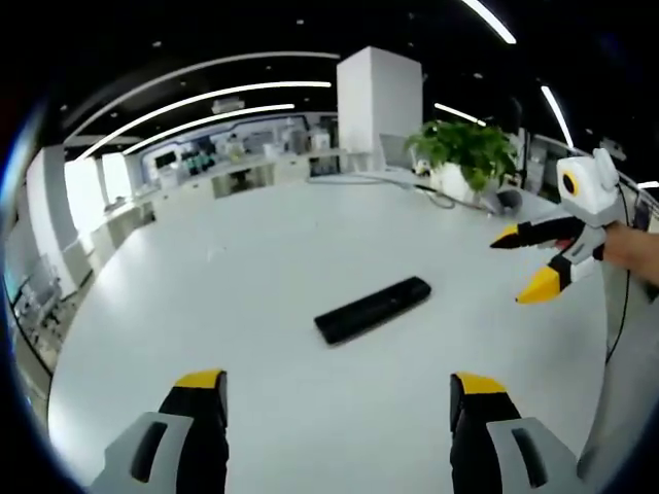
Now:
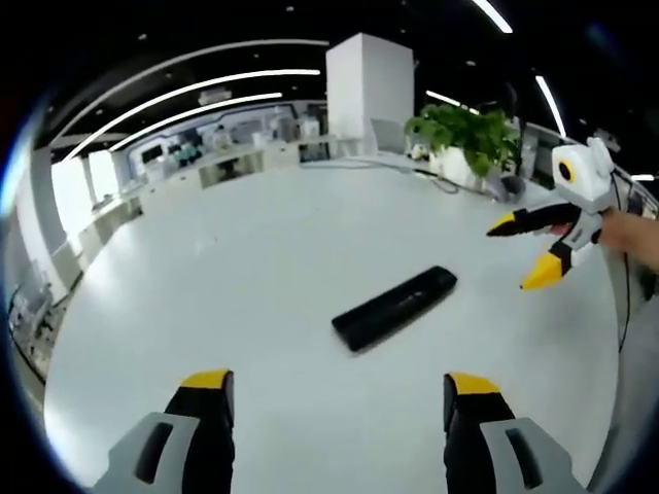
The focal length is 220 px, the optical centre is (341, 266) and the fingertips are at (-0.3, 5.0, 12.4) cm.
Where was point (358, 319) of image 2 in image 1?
[337, 319]
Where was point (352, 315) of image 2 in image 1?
[333, 315]
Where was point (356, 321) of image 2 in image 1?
[335, 321]
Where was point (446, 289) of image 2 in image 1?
[419, 299]
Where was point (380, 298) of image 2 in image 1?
[361, 301]
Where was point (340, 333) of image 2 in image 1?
[321, 332]
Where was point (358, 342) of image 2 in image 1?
[334, 339]
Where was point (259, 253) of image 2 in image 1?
[263, 262]
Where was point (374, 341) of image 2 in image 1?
[346, 339]
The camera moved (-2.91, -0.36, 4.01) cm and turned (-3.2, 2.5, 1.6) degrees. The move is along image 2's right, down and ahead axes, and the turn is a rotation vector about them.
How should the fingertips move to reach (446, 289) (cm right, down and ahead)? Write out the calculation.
In image 1: (419, 299)
Lens distortion: too large to triangulate
Depth ≈ 22.3 cm
Right of the camera ≈ 11.6 cm
Down from the camera ≈ 2.6 cm
Offset = (right, down, depth) − fingertips = (11.6, 2.6, 22.3) − (-0.3, 5.0, 12.4) = (11.9, -2.4, 9.9) cm
Is that point where the fingertips would close? no
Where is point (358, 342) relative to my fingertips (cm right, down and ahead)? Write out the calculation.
In image 1: (334, 339)
Lens distortion: small
Corrected for the turn = (334, 339) rotated by (3.2, -2.5, -1.6) degrees = (326, 326)
Parallax in x = 326 − 358 = -32 px
Pixels from centre = 326 − 341 = -15 px
Depth = (focal length × move right − pixels from centre × move ahead) / parallax = (220 × (-2.91) − (-15) × 4.01) / (-32) = (-640.2 − (-60.15)) / (-32) = -580.05 / (-32) = 18.1 cm
Right of the camera ≈ 1.5 cm
Down from the camera ≈ 6.5 cm
Offset = (right, down, depth) − fingertips = (1.5, 6.5, 18.1) − (-0.3, 5.0, 12.4) = (1.8, 1.5, 5.7) cm
Is that point where the fingertips would close? no
